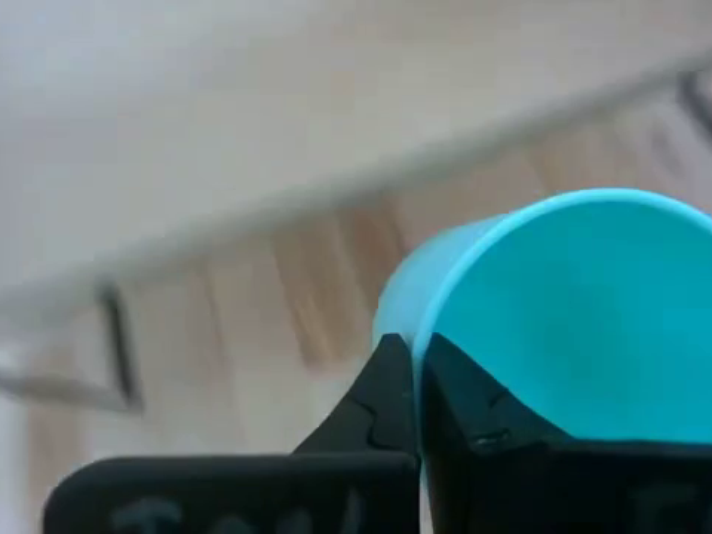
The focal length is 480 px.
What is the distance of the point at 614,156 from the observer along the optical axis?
0.31m

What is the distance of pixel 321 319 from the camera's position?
0.29 metres

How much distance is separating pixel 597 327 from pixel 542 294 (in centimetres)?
1.8

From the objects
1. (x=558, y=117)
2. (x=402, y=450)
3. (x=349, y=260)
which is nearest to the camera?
(x=402, y=450)

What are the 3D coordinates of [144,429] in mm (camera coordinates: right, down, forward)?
(-123, 95, 280)

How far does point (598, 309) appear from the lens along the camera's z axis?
141mm

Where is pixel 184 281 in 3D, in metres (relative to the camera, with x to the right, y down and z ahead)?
(-0.110, 0.009, 0.310)

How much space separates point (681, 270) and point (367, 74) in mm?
111

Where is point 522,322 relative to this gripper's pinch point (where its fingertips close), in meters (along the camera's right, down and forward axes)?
(0.042, -0.001, 0.044)

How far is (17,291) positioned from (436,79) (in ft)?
0.50

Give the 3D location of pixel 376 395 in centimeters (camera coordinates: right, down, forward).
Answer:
(0.3, 2.0, 7.5)

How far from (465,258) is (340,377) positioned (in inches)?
7.70

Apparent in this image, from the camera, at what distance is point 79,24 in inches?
7.50

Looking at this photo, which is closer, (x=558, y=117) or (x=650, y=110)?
(x=558, y=117)

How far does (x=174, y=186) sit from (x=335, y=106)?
2.32 inches

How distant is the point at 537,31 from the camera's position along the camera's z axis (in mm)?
164

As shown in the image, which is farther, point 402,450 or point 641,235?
point 641,235

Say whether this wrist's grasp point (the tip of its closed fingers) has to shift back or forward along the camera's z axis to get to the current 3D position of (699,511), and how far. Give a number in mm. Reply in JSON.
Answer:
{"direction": "back", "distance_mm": 72}

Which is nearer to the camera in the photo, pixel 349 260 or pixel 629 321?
pixel 629 321

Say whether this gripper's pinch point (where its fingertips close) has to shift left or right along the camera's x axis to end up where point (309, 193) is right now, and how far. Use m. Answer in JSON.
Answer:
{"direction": "left", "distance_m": 0.025}

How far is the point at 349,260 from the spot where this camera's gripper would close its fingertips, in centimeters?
19.6

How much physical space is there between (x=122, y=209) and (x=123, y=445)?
18.2 centimetres

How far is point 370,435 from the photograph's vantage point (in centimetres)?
6.2

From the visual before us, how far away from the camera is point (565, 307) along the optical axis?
14.7cm

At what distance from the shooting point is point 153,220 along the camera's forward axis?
6.02 inches

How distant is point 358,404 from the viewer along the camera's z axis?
2.80 inches

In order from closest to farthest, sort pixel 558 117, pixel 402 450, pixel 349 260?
1. pixel 402 450
2. pixel 558 117
3. pixel 349 260
